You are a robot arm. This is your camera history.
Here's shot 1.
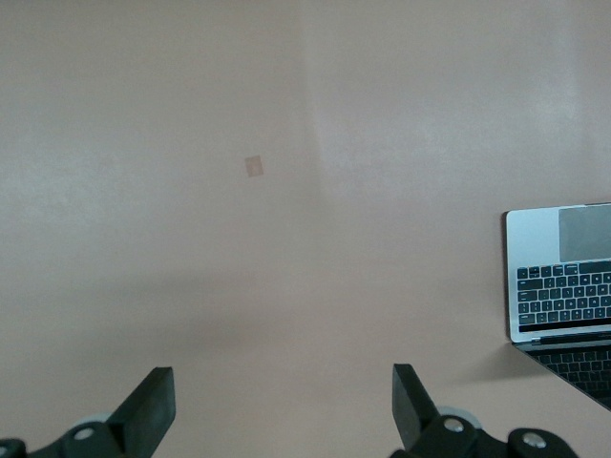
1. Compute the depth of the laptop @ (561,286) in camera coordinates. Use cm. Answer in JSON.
{"value_cm": 58}
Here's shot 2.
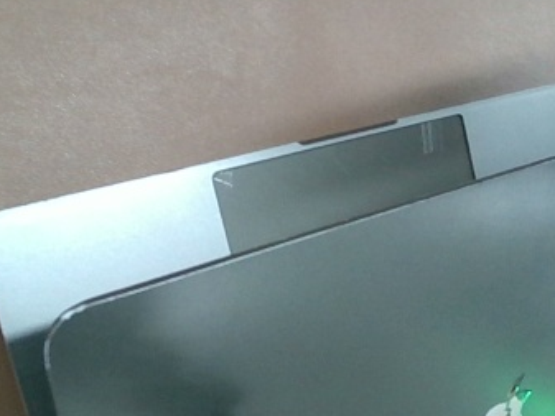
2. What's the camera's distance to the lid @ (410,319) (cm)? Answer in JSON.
{"value_cm": 20}
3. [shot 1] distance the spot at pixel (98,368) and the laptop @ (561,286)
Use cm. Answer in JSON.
{"value_cm": 74}
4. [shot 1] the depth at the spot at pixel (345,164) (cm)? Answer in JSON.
{"value_cm": 56}
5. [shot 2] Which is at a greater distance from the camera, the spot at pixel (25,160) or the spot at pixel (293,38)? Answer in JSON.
{"value": "spot at pixel (293,38)"}
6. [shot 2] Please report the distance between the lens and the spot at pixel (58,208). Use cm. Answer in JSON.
{"value_cm": 21}
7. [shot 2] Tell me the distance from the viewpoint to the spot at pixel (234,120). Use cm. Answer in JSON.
{"value_cm": 25}
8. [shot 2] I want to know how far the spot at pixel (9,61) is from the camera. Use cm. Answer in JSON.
{"value_cm": 21}
